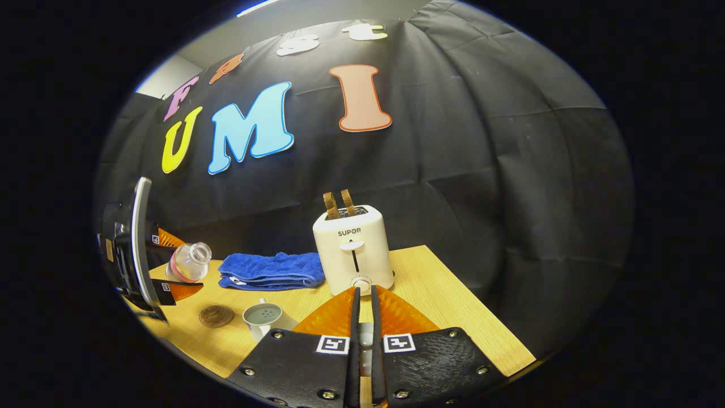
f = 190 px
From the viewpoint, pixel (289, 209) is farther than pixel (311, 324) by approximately 42.1 cm.
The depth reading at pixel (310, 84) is 45.3 cm.
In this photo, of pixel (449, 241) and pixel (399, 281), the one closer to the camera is pixel (399, 281).
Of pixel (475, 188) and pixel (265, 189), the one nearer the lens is pixel (475, 188).
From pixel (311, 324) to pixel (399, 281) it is 29.2 cm.
